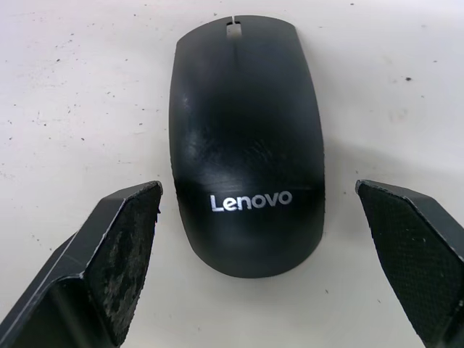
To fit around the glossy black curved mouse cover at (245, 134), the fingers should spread 54 millimetres.
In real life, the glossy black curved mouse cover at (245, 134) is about 93 millimetres long.
